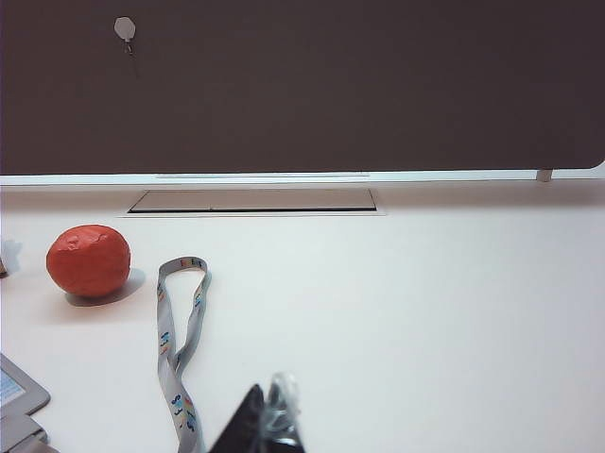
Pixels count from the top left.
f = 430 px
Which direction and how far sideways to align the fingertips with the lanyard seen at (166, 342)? left 0.113 m
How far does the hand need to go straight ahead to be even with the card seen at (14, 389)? 0.140 m
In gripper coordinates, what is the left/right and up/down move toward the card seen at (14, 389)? left 0.210 m / down 0.187 m
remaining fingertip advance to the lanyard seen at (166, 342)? 0.192 m
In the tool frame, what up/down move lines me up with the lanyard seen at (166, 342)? down 0.191 m
